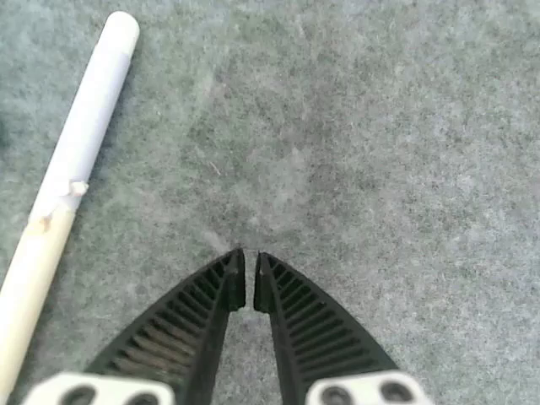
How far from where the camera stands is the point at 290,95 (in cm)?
15.8

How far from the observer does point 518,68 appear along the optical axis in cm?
19.7

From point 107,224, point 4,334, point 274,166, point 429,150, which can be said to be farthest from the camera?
point 429,150

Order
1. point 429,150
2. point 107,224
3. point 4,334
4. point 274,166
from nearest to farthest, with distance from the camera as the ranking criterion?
1. point 4,334
2. point 107,224
3. point 274,166
4. point 429,150

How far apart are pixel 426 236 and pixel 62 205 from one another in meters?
0.143

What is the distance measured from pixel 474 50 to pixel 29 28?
19.4cm

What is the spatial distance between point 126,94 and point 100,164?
0.090 ft

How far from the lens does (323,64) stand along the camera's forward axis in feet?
0.539

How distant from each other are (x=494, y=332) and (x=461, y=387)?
0.097 feet

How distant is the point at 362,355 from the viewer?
8.5 cm

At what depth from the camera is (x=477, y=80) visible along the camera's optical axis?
0.617ft

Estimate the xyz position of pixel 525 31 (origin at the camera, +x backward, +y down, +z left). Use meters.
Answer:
(-0.201, -0.091, -0.131)

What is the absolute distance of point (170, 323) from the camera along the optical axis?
95 millimetres

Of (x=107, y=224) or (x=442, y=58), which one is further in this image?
(x=442, y=58)

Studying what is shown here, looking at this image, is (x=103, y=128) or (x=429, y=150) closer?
(x=103, y=128)

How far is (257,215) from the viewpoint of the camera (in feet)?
0.485

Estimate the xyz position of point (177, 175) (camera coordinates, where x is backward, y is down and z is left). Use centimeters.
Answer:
(-14.1, -1.0, 3.7)

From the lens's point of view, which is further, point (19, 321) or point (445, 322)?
point (445, 322)

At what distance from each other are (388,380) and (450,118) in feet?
0.467

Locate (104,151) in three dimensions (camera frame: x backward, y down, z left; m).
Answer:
(-0.135, -0.018, 0.061)

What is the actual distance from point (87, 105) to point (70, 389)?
0.299 ft

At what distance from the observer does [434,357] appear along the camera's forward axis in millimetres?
164

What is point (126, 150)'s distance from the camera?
0.137 meters
